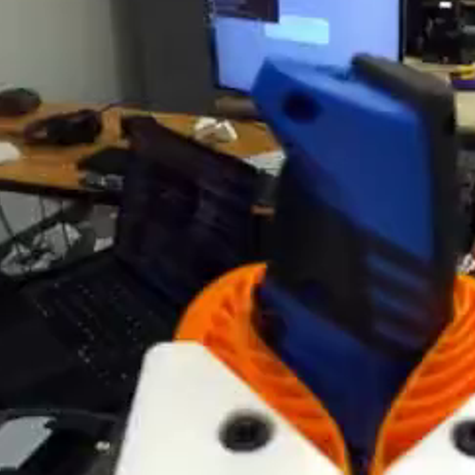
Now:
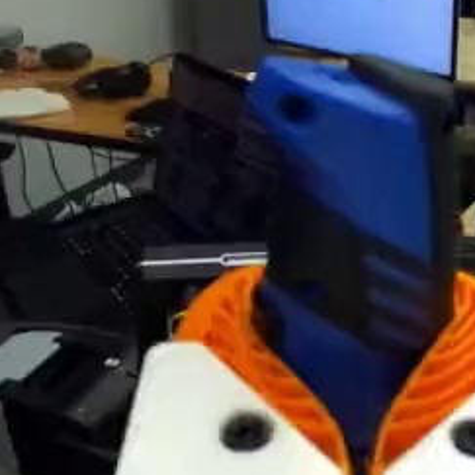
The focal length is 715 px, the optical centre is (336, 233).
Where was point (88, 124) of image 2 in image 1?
[39, 172]
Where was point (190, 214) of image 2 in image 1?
[151, 271]
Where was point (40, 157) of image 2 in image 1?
out of view
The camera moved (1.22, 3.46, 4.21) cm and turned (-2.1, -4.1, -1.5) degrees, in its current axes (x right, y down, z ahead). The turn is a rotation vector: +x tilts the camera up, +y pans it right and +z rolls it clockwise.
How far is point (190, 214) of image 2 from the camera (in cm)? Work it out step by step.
In image 1: (151, 271)
Lens distortion: small
Without the rotation = (151, 271) rotated by (2.1, 4.1, 1.5) degrees = (204, 240)
Parallax in y = 240 − 214 = 26 px
Pixels from centre = 240 − 233 = 7 px
Depth = (focal length × move down − pixels from centre × move ahead) / parallax = (715 × 3.46 − 7 × 4.21) / 26 = (2473.9 − 29.47) / 26 = 2444.43 / 26 = 94.0 cm
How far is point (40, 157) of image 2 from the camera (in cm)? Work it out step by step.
In image 1: out of view, so can't triangulate
Estimated depth ≈ 259.9 cm
